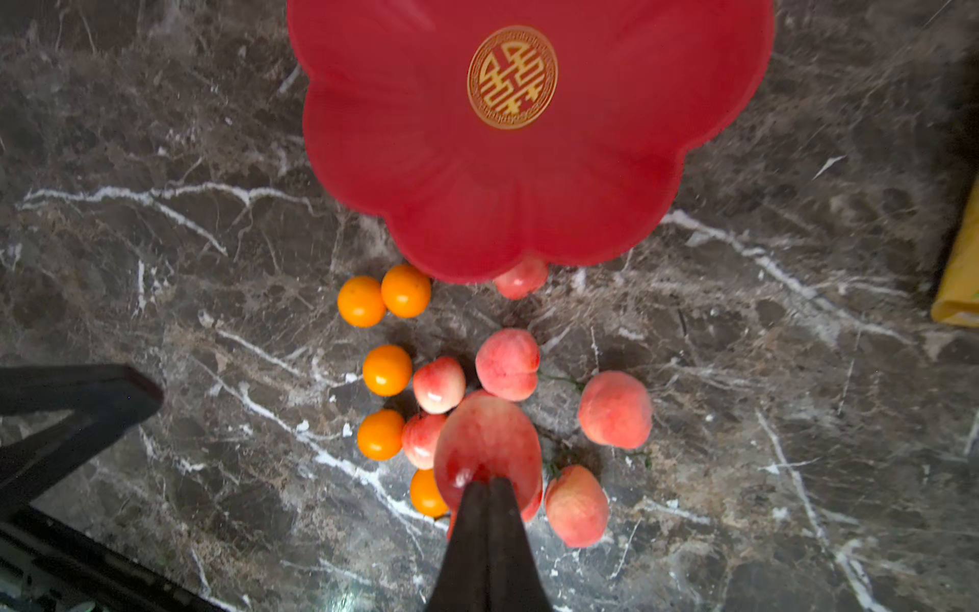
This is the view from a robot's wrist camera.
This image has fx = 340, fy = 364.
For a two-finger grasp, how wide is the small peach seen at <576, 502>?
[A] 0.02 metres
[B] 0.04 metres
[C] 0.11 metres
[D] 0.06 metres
[B]
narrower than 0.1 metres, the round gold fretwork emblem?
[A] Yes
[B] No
[A]
